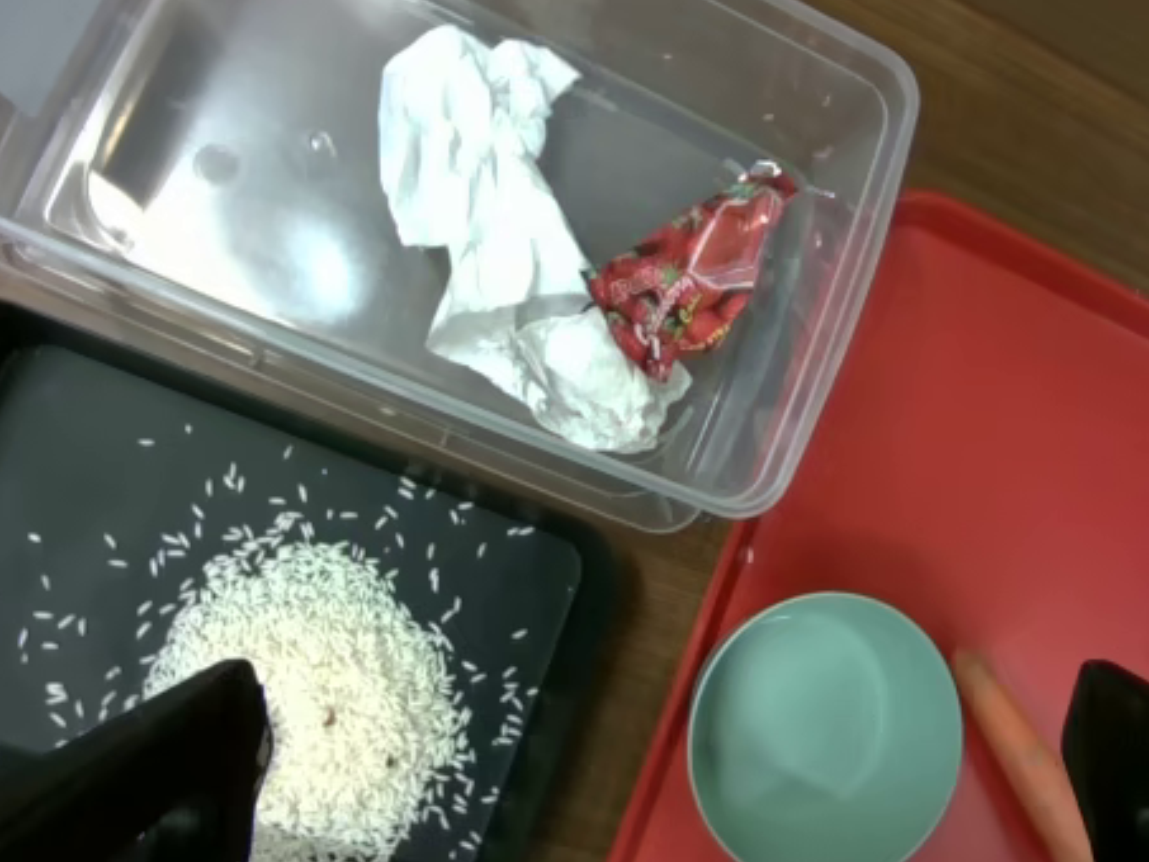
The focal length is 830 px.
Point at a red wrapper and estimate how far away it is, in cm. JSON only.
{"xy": [668, 292], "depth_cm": 35.6}
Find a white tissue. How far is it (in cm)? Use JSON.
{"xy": [465, 95], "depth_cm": 33.3}
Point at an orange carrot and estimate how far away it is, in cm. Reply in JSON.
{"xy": [1031, 764], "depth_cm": 37.3}
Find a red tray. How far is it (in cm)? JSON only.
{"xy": [1058, 477], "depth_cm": 42.1}
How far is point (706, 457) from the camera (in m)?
0.376
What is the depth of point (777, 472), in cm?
27.9
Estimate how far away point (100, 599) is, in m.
0.321
